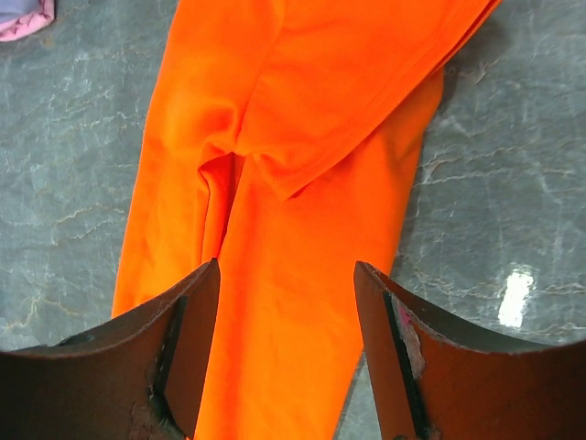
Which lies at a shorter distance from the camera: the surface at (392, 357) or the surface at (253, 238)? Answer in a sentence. The surface at (392, 357) is nearer the lens.
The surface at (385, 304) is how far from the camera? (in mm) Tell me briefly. 104 millimeters, roughly.
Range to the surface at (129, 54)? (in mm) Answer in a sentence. That's 298 millimeters.
